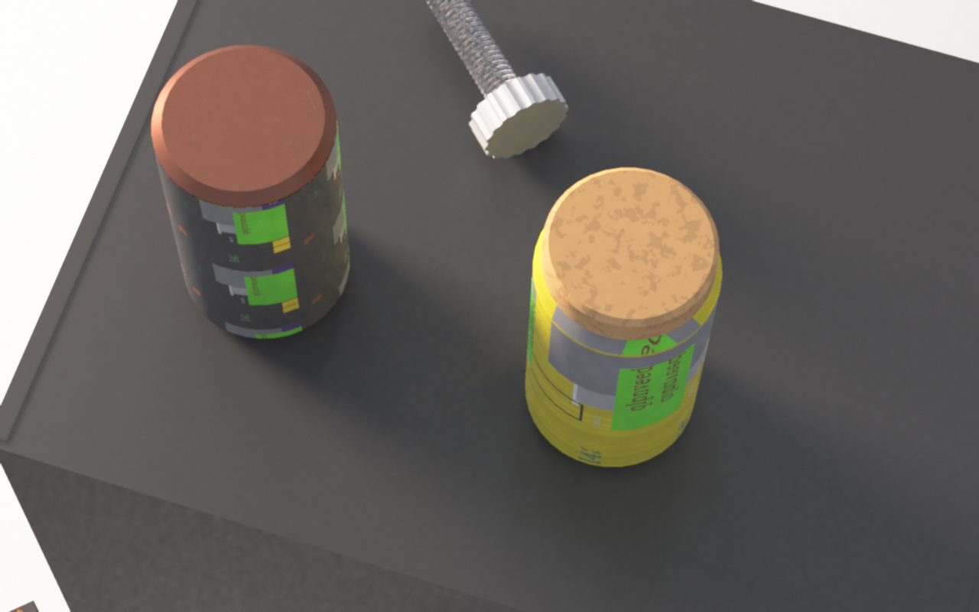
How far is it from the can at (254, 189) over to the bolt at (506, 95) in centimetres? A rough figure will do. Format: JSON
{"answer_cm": 15}
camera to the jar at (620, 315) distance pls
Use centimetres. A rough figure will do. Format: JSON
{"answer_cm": 82}
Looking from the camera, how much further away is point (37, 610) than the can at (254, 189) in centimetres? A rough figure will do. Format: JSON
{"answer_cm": 56}
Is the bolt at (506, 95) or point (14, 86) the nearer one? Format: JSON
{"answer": "bolt at (506, 95)"}
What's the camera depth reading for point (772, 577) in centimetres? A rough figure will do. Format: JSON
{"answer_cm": 92}
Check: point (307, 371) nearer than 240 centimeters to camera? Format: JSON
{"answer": true}
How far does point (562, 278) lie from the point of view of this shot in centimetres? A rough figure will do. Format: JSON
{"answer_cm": 83}
